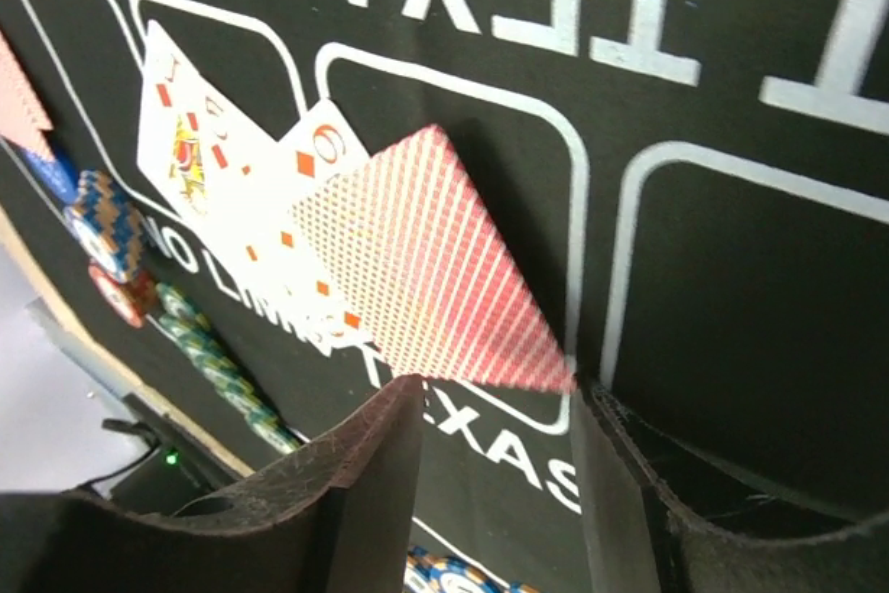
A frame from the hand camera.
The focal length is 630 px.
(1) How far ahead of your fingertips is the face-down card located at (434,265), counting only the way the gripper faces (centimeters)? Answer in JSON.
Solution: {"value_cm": 2.8}
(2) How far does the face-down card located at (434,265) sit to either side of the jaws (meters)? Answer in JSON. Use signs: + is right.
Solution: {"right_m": -0.014}
